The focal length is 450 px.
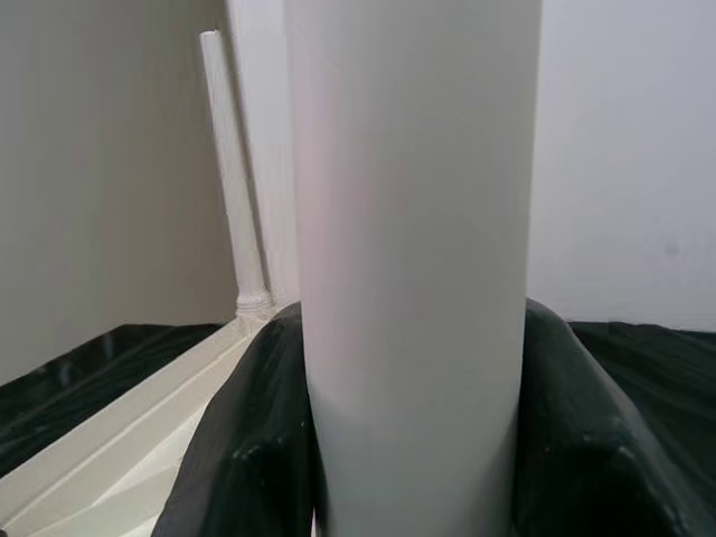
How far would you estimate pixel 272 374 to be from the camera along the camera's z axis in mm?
65

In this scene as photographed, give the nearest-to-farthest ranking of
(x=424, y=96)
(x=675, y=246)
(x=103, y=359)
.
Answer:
(x=424, y=96) → (x=675, y=246) → (x=103, y=359)

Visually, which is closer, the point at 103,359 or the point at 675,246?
the point at 675,246

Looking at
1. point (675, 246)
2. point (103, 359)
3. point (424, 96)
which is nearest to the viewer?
point (424, 96)

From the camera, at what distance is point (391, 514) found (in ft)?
0.204

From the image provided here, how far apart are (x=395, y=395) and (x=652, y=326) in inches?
25.22

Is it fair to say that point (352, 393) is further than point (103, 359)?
No

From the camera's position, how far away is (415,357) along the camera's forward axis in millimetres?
57

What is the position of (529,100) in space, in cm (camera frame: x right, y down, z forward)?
(2.3, -2.2, 6.1)

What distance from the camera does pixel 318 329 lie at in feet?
0.204

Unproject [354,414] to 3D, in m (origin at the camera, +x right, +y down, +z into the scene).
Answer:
(-0.001, 0.020, 0.060)

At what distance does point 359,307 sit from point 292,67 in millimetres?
35

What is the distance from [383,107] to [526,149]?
2.1 centimetres

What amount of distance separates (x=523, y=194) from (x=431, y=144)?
15mm

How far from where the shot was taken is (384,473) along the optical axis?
6.1cm

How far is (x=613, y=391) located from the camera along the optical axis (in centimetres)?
5.9

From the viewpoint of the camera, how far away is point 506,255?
0.060 meters

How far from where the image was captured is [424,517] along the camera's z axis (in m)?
0.062

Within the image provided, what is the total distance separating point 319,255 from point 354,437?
0.082 feet

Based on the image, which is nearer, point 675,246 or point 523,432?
point 523,432

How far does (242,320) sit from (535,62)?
69.7 cm

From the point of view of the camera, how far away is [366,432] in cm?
6.0

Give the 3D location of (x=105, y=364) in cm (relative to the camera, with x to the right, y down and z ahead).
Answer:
(-42.7, 17.1, 76.3)
